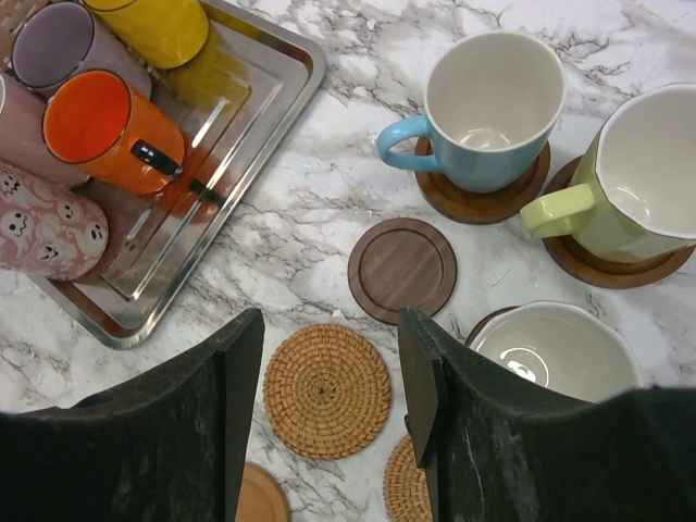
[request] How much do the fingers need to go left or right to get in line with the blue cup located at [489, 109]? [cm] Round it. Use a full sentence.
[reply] The TCP must translate sideways to align with the blue cup located at [489, 109], by 12cm right.
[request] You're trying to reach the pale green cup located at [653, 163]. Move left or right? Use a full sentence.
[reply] The lateral correction needed for the pale green cup located at [653, 163] is to the right.
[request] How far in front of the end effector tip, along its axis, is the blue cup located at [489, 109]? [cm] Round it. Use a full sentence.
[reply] The blue cup located at [489, 109] lies ahead of the gripper tips, along the gripper axis, by 21cm.
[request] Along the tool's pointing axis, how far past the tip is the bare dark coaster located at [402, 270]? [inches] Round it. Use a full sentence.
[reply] In the pointing direction, the distance still to close between the jaws and the bare dark coaster located at [402, 270] is 5in.
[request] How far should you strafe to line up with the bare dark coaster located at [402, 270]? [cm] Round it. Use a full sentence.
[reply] The sideways correction needed to align the end effector with the bare dark coaster located at [402, 270] is 5cm right.
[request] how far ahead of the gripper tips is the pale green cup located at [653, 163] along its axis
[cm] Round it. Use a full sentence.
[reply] To be level with the pale green cup located at [653, 163], the gripper must still advance 13cm.
